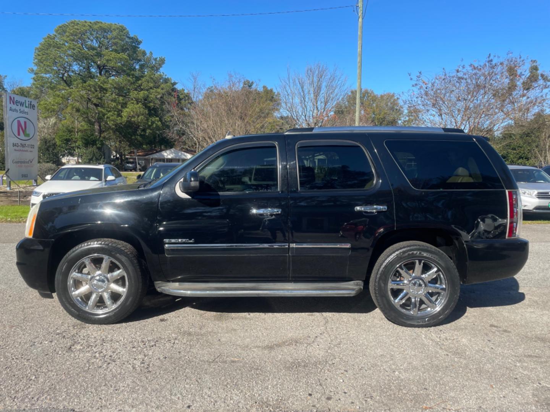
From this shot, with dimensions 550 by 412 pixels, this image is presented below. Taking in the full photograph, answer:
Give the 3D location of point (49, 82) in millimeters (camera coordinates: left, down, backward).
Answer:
(25267, -13885, -42938)

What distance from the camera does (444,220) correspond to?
3875 mm

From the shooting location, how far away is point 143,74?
45.4 meters

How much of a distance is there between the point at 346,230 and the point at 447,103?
16185 millimetres

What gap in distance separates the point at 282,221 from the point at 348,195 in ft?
2.33

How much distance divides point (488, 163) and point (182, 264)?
3.34 m

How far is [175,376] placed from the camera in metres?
3.01

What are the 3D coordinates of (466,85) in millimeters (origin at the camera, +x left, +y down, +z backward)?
(-8432, -5332, -16906)

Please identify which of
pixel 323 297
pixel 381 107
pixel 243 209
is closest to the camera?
pixel 243 209

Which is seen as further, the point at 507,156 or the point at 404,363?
the point at 507,156

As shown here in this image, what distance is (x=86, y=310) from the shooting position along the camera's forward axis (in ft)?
12.8

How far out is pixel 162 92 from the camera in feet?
140

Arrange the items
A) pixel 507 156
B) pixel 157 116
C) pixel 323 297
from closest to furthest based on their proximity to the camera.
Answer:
pixel 323 297 < pixel 507 156 < pixel 157 116

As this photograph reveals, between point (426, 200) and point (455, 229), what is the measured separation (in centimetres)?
42

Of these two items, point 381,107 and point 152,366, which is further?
point 381,107

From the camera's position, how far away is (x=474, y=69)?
1688 cm

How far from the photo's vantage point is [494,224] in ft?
12.9

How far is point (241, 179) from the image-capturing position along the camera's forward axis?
3.95m

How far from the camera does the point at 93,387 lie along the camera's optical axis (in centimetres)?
286

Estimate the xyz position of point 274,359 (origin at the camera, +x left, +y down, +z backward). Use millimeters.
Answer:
(2, 1317, -3291)

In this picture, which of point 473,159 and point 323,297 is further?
point 323,297

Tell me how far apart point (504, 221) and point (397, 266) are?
3.95 feet

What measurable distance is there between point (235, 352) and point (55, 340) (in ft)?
5.62
